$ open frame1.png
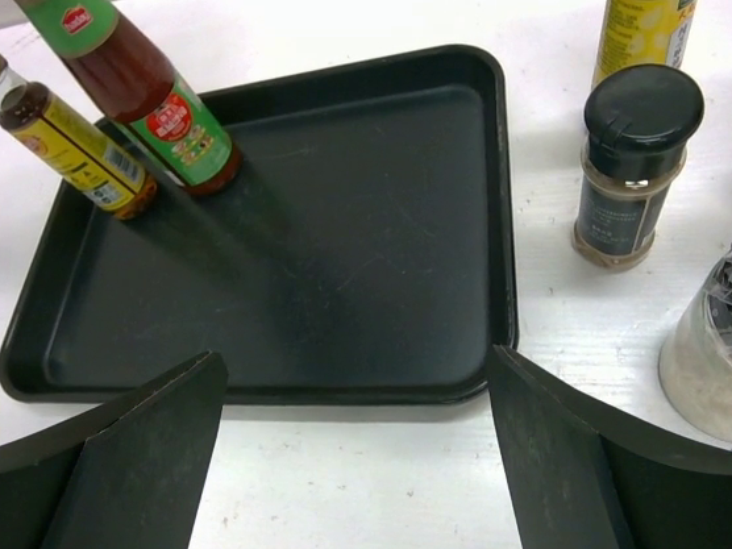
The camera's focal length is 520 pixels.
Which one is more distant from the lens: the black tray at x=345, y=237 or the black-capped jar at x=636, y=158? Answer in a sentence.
It would be the black tray.
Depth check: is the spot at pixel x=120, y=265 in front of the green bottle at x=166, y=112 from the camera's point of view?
no
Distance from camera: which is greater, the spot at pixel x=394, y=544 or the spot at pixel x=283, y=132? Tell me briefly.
The spot at pixel x=283, y=132, by depth.
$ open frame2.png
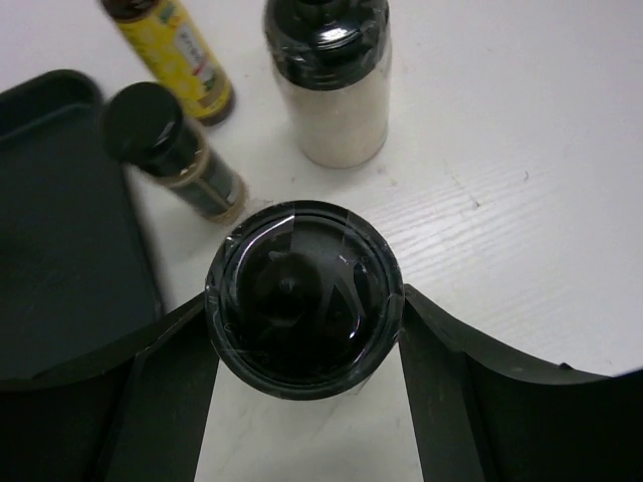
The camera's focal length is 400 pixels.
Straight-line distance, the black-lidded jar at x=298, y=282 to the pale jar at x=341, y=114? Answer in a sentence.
I'd say 12.1 centimeters.
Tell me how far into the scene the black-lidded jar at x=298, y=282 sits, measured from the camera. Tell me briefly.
11.9 centimeters.
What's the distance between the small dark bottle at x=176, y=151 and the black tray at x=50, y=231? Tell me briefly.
Looks like 17.2 centimeters.
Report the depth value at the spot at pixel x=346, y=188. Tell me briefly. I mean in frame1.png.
Close to 35.2 centimeters.
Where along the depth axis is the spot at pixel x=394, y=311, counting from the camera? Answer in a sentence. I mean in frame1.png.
It's about 30.1 centimeters away.
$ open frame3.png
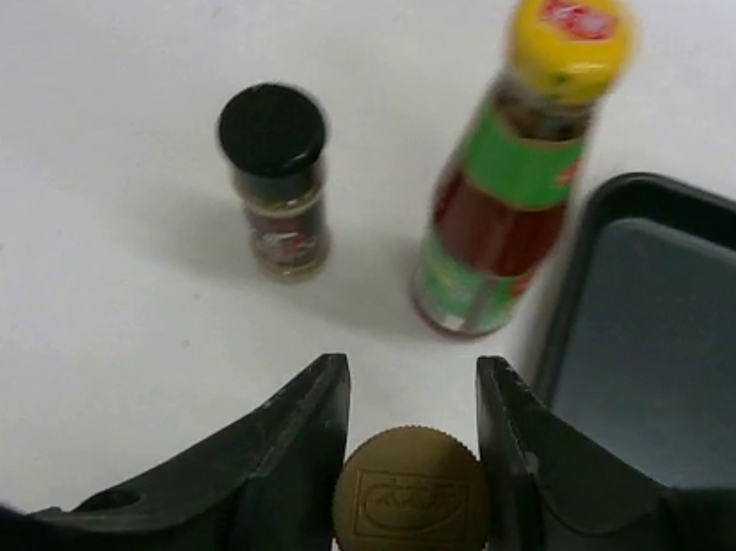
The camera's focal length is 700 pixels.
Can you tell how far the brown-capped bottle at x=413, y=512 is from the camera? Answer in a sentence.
I'd estimate 10.8 centimeters.
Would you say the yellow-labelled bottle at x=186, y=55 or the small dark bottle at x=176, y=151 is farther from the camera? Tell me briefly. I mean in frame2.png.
The yellow-labelled bottle.
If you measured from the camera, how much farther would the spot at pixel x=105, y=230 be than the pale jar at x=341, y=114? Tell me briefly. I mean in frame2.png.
About 7.5 centimeters further away.
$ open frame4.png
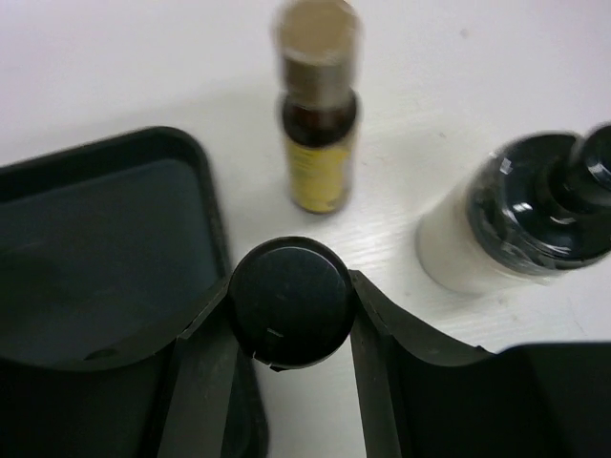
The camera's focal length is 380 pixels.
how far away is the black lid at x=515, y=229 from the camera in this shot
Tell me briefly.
14.4 centimeters from the camera.
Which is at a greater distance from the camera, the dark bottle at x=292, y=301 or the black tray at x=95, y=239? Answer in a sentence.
My answer is the black tray.
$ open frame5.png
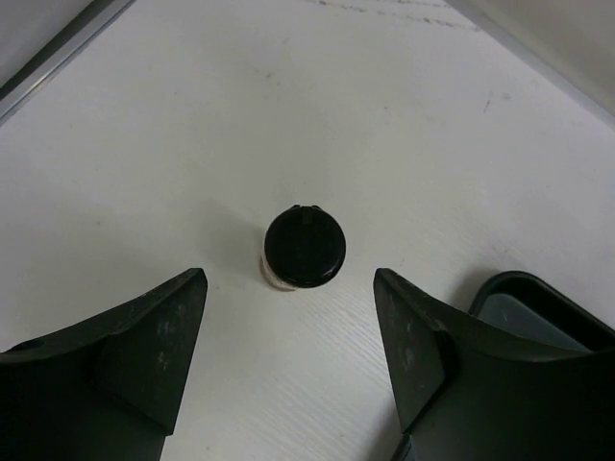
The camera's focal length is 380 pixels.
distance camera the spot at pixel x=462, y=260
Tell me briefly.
Depth: 30.8 centimeters.
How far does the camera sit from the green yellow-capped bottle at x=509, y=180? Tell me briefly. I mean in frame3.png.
About 21.7 centimeters from the camera.
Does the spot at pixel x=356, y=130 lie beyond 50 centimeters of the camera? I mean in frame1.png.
no
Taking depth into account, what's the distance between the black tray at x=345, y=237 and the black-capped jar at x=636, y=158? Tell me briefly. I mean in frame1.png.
About 18.1 centimeters apart.
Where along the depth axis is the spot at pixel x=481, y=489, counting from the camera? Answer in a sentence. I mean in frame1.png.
I'd say 24.8 centimeters.
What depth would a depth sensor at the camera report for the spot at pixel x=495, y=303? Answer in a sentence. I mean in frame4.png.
It's roughly 24.4 centimeters from the lens.
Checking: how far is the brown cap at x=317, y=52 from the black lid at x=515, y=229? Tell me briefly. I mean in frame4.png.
Somewhere around 9.9 centimeters.
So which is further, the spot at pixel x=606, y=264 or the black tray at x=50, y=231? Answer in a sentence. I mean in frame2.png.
My answer is the black tray at x=50, y=231.
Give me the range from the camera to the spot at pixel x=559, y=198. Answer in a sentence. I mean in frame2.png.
The depth is 25.0 centimeters.
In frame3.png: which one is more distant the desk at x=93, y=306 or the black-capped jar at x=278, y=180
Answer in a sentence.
It's the desk.
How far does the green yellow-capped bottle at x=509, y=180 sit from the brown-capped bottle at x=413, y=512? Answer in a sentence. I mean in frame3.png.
It's about 13.4 centimeters.
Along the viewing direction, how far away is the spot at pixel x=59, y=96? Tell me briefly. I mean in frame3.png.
Approximately 39.0 centimeters.
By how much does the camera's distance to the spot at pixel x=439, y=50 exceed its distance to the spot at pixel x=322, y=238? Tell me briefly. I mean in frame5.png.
Close to 15.5 centimeters.
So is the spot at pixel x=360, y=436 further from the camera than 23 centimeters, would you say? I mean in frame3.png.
yes
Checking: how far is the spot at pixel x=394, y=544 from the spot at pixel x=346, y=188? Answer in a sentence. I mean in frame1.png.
I get 21.8 centimeters.
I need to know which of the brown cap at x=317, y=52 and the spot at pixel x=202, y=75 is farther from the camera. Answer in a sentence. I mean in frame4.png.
The spot at pixel x=202, y=75 is further away.
